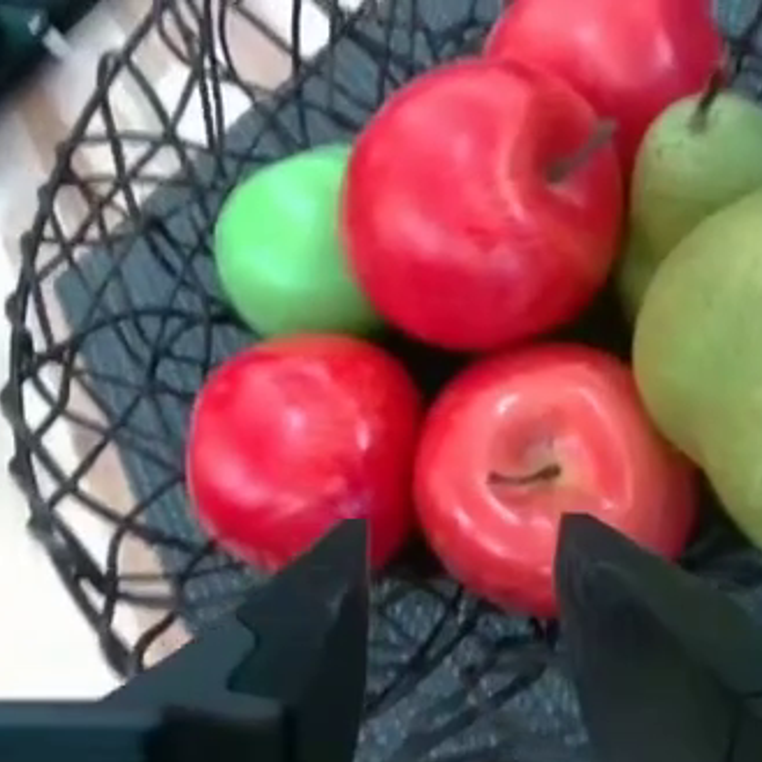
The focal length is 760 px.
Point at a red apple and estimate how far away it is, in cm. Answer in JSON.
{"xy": [485, 188], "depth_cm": 19.8}
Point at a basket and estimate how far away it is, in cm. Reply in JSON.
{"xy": [93, 390], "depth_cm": 38.9}
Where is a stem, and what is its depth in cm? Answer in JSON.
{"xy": [603, 130], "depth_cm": 20.9}
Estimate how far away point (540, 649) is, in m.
0.240
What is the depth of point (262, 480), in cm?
22.6
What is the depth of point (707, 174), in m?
0.191
